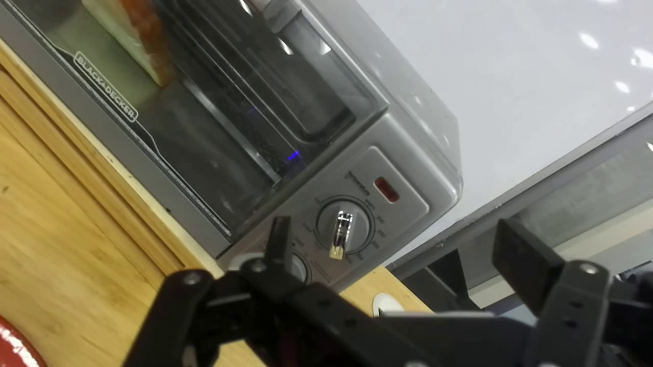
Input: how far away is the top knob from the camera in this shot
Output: ~24.6 cm
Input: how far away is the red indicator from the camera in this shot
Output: ~25.1 cm
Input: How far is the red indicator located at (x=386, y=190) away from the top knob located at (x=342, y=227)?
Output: ~3.9 cm
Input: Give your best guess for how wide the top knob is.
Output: ~3.8 cm
